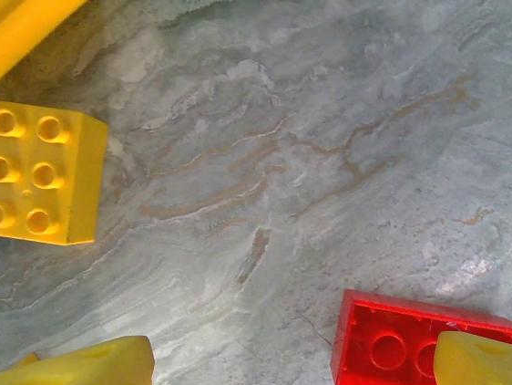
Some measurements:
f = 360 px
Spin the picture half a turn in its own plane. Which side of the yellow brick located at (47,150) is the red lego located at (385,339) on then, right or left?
left
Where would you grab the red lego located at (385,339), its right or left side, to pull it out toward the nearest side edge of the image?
right
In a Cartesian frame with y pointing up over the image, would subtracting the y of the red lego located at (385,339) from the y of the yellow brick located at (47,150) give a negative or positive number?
positive
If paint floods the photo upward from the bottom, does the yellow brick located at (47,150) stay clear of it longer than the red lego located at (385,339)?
yes
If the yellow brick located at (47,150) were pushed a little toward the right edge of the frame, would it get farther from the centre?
no
